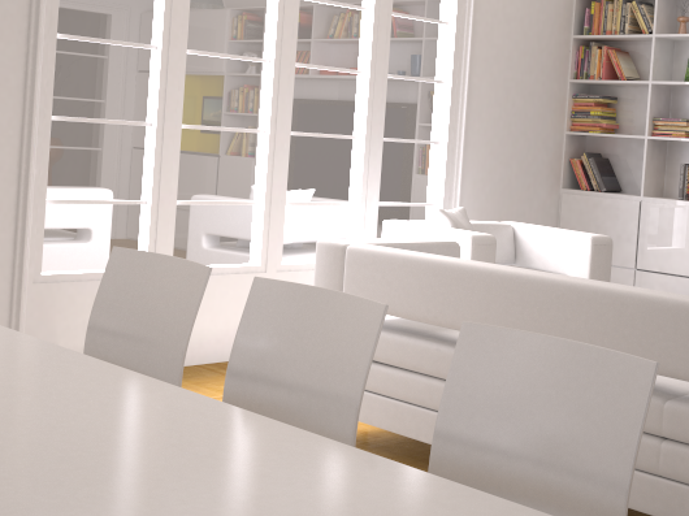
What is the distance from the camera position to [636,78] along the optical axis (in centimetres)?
842

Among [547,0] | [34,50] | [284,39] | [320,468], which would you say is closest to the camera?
[320,468]

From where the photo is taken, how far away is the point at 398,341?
4.75m

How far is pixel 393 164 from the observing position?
7383mm

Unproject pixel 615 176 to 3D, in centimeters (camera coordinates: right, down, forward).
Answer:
(201, -61, 864)

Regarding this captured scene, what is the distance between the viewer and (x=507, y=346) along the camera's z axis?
2541 mm

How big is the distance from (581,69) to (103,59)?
4153mm

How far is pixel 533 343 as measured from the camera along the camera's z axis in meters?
2.51

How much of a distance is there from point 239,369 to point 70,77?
3.01m

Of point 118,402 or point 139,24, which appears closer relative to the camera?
point 118,402

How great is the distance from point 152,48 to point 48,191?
3.10 ft

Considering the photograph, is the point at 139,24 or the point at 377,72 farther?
the point at 377,72

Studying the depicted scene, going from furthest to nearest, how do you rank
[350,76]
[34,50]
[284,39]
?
1. [350,76]
2. [284,39]
3. [34,50]

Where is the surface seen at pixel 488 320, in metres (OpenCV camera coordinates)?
(0.54, 0.23, 4.42)

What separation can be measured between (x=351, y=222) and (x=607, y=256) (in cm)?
154

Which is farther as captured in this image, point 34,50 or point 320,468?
point 34,50

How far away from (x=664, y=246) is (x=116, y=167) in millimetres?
4073

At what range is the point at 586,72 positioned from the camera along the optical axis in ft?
28.1

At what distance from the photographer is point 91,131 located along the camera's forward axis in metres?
5.72

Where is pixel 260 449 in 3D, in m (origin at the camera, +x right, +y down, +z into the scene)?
(-0.16, 0.36, 2.21)

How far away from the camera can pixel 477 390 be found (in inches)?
100

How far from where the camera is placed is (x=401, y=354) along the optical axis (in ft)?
15.5

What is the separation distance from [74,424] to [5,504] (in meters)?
0.49
